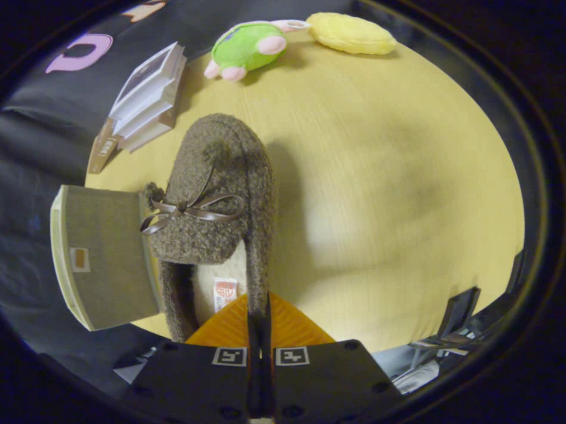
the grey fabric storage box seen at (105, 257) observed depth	8.2 inches
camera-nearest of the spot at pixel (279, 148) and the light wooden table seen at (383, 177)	the light wooden table seen at (383, 177)
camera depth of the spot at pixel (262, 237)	4.8 inches
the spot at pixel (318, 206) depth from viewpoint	8.8 inches
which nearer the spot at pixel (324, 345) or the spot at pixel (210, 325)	the spot at pixel (324, 345)
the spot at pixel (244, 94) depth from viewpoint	10.9 inches
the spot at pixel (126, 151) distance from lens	14.7 inches
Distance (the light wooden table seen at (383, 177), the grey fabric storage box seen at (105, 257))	16.5 inches
